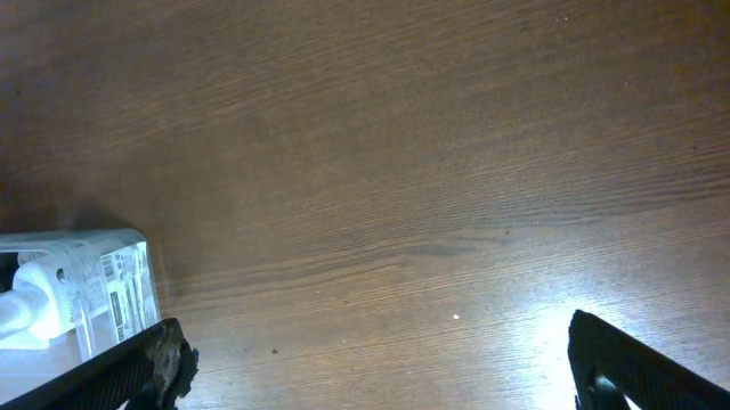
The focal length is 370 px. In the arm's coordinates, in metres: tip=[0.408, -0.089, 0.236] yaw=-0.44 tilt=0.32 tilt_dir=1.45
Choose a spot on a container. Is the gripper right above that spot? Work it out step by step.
Container: at (80, 305)
Spot straight below the gripper: (390, 208)
Error right in the picture ≈ -0.235 m
Error up in the picture ≈ -0.071 m
Picture right, in the arm's axes = (cos(yaw), sin(yaw)) = (cos(-0.44), sin(-0.44)) = (0.905, -0.426)
Picture up, in the arm's axes = (-sin(yaw), cos(yaw)) = (0.426, 0.905)
Move = error right × picture right + error up × picture up = -0.235 × (0.905, -0.426) + (-0.071) × (0.426, 0.905) = (-0.243, 0.036) m
Target = tip + move = (0.408, -0.089) + (-0.243, 0.036) = (0.165, -0.053) m
Length of the move = √((-0.243)² + 0.036²) = 0.246 m
Lined up (within 0.02 m)? 0.246 ≥ 0.02, so no
